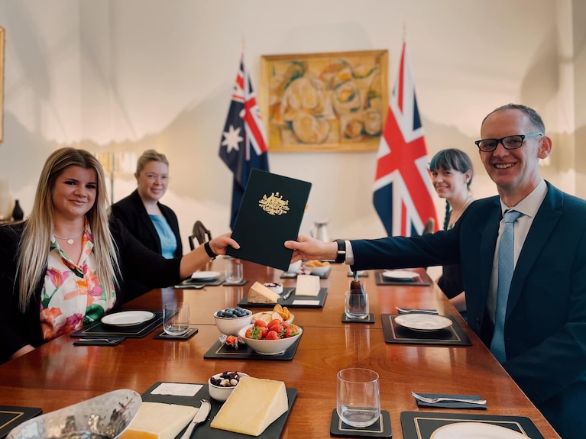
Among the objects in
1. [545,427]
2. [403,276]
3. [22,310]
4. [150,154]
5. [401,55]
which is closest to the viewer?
[545,427]

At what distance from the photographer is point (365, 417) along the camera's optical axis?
3.52 ft

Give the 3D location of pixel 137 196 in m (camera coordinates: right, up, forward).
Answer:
(-1.15, 0.17, 3.58)

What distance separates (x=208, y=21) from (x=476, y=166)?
3.32m

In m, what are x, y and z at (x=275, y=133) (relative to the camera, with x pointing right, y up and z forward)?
(-0.19, 0.94, 5.36)

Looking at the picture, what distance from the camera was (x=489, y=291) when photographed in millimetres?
1906

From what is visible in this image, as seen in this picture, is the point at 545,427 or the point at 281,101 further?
the point at 281,101

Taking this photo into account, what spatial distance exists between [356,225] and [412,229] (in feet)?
2.54

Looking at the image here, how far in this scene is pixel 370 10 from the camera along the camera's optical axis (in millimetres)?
5145

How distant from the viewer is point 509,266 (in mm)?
1814

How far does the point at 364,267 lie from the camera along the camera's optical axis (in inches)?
86.3

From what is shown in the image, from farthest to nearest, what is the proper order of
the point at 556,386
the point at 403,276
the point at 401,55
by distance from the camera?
the point at 401,55 → the point at 403,276 → the point at 556,386

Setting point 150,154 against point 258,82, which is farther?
point 258,82

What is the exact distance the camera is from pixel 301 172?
212 inches

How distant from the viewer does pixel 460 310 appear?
8.65ft

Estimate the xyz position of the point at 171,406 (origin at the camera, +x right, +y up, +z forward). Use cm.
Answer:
(-27, -42, 109)

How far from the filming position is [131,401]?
92cm

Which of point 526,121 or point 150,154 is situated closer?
point 526,121

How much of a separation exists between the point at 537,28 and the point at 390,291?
150 inches

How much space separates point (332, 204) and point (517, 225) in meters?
3.52

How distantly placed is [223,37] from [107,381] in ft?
15.7

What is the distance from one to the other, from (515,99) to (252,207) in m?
4.04

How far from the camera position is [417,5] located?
508 centimetres
